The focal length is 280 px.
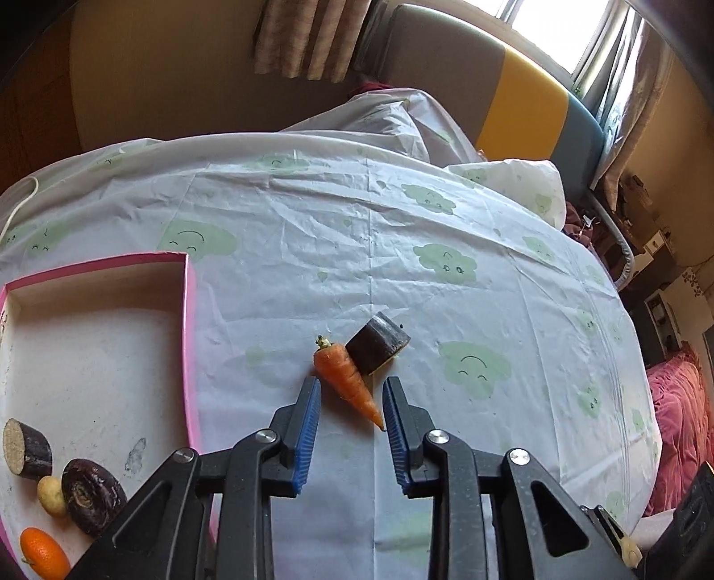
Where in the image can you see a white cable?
(13,213)

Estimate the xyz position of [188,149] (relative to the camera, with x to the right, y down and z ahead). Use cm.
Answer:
(-16.9, -16.8, 21.1)

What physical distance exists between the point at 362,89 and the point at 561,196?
565mm

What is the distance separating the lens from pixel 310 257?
197mm

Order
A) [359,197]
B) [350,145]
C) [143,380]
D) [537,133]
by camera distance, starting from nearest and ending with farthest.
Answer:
[143,380] < [359,197] < [350,145] < [537,133]

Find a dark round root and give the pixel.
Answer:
[92,495]

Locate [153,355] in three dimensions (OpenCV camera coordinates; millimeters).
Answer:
(-115, 25, 129)

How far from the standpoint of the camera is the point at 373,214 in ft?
0.782

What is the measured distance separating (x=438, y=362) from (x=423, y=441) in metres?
0.110

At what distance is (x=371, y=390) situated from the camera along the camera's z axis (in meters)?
0.160

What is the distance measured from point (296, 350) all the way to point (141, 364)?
97 mm

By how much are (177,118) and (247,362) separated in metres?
1.223

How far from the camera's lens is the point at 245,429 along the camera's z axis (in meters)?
0.129

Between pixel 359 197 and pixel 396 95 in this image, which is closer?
pixel 359 197

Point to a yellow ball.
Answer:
[51,495]

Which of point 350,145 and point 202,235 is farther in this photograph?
point 350,145

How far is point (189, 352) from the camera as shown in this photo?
0.412ft

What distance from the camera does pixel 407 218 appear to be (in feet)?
0.815

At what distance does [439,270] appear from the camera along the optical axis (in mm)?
227

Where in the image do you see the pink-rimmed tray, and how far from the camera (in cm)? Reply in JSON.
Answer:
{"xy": [186, 357], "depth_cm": 11.3}

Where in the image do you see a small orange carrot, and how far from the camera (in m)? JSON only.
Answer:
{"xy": [346, 380], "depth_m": 0.143}

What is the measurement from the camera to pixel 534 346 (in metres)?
0.215
